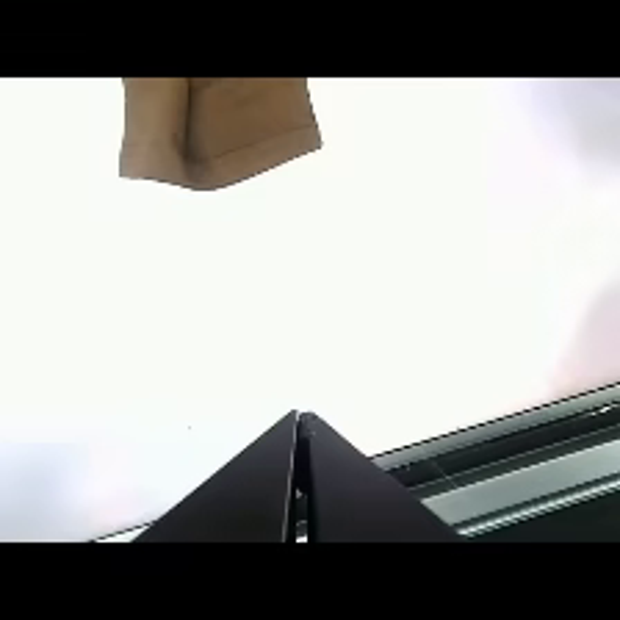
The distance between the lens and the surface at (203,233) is 15.7 in.
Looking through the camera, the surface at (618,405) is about 17.7 in away.
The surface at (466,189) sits 16.4 in from the camera.
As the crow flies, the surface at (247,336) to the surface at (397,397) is 4.2 in.
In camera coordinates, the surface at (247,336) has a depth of 16.4 in.
